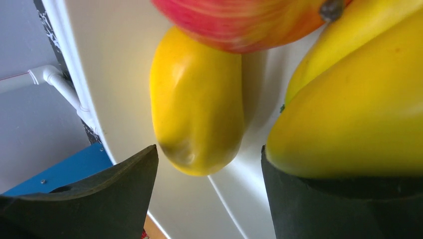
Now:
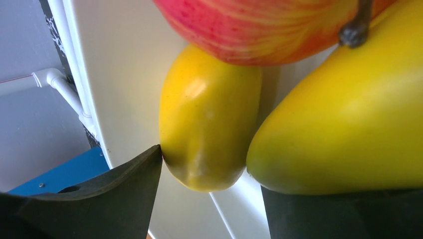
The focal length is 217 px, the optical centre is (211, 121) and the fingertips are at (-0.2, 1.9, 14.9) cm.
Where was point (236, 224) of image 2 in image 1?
[235, 202]
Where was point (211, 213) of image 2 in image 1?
[210, 194]
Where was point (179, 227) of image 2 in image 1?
[179, 211]
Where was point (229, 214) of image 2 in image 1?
[227, 195]
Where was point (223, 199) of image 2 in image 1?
[221, 180]
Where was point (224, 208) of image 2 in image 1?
[222, 189]
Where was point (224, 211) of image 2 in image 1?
[223, 193]
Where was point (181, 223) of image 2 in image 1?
[181, 207]
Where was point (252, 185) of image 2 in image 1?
[248, 163]
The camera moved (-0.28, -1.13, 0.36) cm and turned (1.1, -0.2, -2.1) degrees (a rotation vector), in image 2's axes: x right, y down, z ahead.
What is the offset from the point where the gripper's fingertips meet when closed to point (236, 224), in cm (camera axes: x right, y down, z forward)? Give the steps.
Match in image 1: (235, 202)
Lens distortion: small
With the camera's turn undone = (235, 202) rotated by (-1.1, 0.2, 2.1) degrees = (233, 208)
Parallax in y = 208 − 224 = -16 px
Pixels from centre = 208 − 121 = 87 px
Depth = (focal length × move down − pixels from centre × move ahead) / parallax = (217 × (-1.13) − 87 × 0.36) / (-16) = (-245.21 − 31.32) / (-16) = -276.53 / (-16) = 17.3 cm
Right of the camera = (x − centre x) × depth / focal length = (236 − 211) × 17.3 / 217 = 2.0 cm
Down from the camera = (y − centre y) × depth / focal length = (224 − 121) × 17.3 / 217 = 8.2 cm
Offset = (right, down, depth) − fingertips = (2.0, 8.2, 17.3) − (-0.2, 1.9, 14.9) = (2.2, 6.3, 2.4) cm
Between the fingers? no
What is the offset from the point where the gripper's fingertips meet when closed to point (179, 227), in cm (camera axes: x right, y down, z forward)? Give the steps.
Match in image 1: (179, 211)
Lens distortion: small, but the parallax is too slight for a reliable depth
Depth by eye ≈ 17.1 cm
Right of the camera = (x − centre x) × depth / focal length = (179 − 211) × 17.1 / 217 = -2.5 cm
Down from the camera = (y − centre y) × depth / focal length = (227 − 121) × 17.1 / 217 = 8.4 cm
Offset = (right, down, depth) − fingertips = (-2.5, 8.4, 17.1) − (-0.2, 1.9, 14.9) = (-2.3, 6.5, 2.2) cm
Between the fingers? no
